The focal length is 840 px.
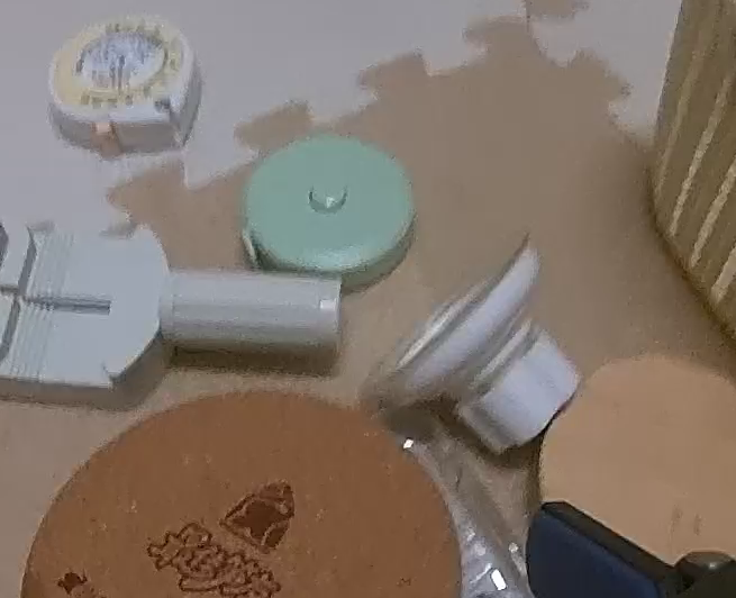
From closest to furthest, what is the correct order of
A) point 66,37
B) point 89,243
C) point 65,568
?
point 65,568 < point 89,243 < point 66,37

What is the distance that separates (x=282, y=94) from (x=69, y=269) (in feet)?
0.33

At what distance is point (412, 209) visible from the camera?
0.783ft

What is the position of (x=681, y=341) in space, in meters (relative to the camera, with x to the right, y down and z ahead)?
(0.091, 0.012, 0.232)

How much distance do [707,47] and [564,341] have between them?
3.55 inches

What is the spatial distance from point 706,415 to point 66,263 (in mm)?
176

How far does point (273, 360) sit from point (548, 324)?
0.08m

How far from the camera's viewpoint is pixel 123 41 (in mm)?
271

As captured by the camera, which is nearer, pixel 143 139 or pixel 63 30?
pixel 143 139

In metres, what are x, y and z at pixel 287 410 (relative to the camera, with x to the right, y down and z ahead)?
(-0.018, 0.025, 0.188)

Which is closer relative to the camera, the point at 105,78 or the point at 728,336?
the point at 728,336

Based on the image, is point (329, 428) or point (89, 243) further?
point (89, 243)

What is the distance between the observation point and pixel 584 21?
30.2cm

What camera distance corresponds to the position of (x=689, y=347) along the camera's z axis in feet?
0.76

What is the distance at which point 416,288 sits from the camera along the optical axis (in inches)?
9.45

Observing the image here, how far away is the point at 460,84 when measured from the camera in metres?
0.28

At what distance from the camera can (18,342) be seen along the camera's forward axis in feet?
0.69

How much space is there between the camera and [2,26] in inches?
11.91

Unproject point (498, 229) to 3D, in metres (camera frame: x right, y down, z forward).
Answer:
(0.039, -0.021, 0.251)

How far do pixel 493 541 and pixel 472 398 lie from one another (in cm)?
3.6

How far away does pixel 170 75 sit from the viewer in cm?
26.2

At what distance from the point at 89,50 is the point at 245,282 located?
12.0 centimetres

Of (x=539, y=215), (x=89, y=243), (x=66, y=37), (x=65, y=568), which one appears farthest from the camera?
(x=66, y=37)
